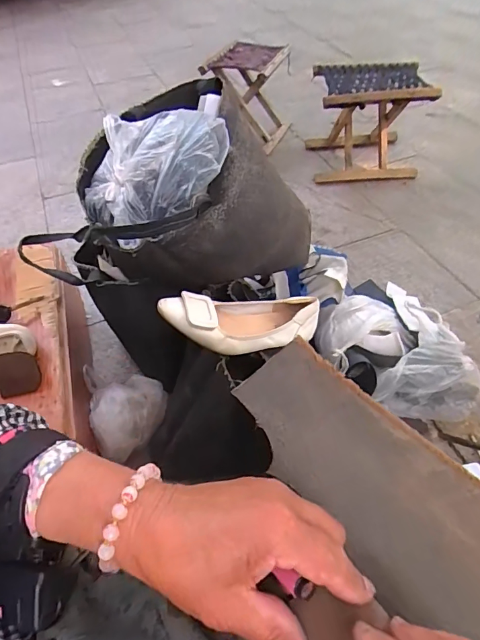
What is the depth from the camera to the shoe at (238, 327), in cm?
58.1
